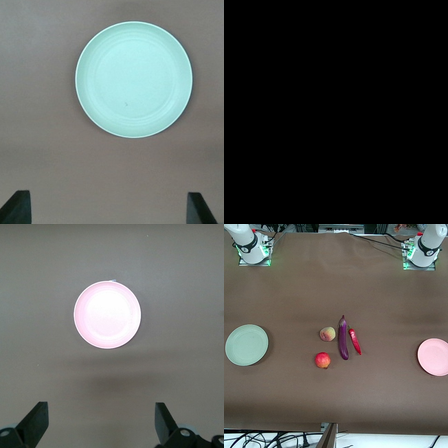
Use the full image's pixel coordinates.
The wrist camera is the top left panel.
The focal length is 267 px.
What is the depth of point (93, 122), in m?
0.54
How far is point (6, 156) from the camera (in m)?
0.58
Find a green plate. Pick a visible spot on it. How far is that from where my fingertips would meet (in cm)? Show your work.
Where the fingertips would meet: pixel (111, 198), depth ≈ 16.4 cm
Green plate: pixel (134, 78), depth ≈ 53.0 cm
Ahead = object depth - fingertip depth = 53.0 - 16.4 = 36.6 cm
Right of the fingertips ≈ 2.2 cm
Down from the fingertips ≈ -10.5 cm
Total distance = √(ahead² + right² + down²) = √(36.6² + 2.2² + (-10.5)²) = 38.1 cm
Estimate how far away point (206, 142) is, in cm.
54.7
